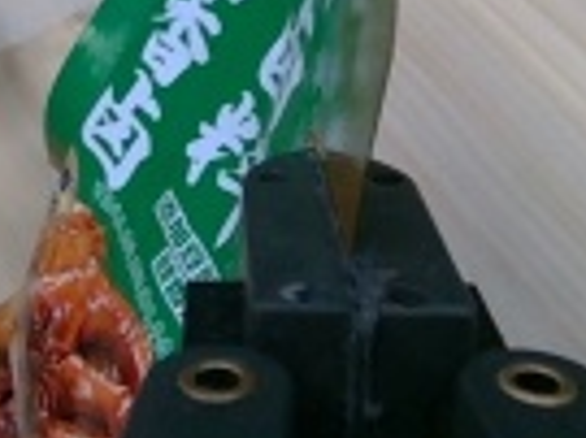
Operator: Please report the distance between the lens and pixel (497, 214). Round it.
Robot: 0.31m
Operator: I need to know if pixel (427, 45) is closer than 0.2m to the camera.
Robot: nope
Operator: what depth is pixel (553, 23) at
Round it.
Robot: 0.35m
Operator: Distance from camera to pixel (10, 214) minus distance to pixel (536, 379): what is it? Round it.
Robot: 0.24m
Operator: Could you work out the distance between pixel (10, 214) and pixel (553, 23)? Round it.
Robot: 0.21m
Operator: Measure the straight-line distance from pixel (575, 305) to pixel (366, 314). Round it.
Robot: 0.23m
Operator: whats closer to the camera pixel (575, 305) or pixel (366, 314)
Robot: pixel (366, 314)
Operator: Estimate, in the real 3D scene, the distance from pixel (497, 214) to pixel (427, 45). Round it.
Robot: 0.08m
